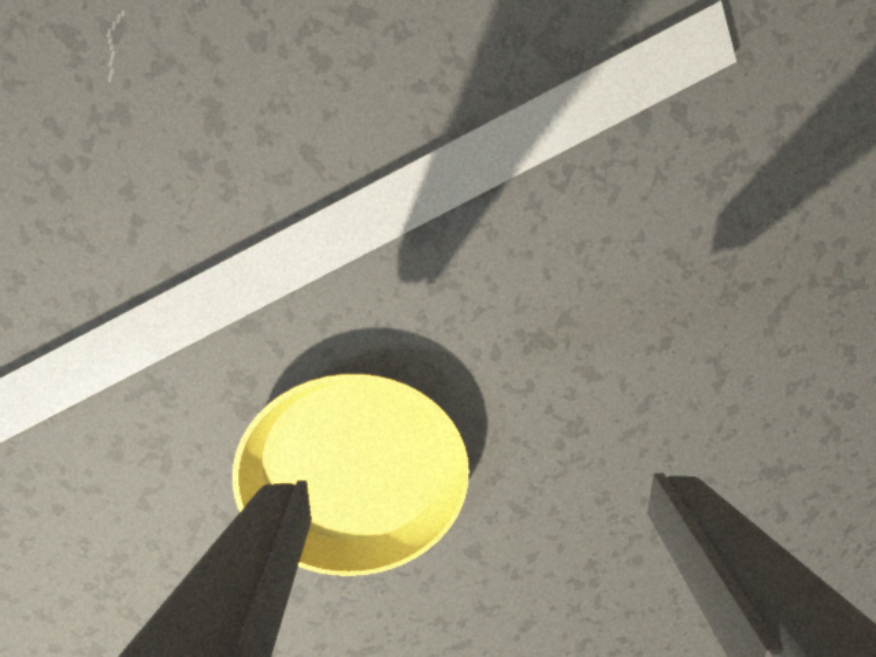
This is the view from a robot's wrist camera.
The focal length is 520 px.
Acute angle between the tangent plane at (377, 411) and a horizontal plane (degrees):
0
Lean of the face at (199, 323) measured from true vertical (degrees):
90
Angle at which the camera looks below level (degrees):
71
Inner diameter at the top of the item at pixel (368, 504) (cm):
6.6
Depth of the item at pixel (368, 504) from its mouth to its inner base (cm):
0.9
